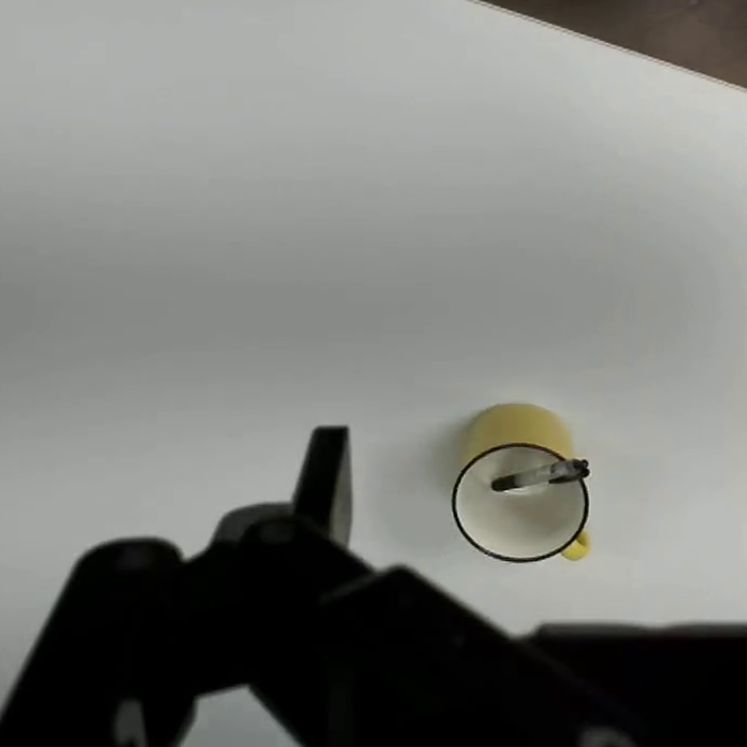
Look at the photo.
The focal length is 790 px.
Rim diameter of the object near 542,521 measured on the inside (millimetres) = 85
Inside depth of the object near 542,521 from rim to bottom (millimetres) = 84
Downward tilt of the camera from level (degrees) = 66
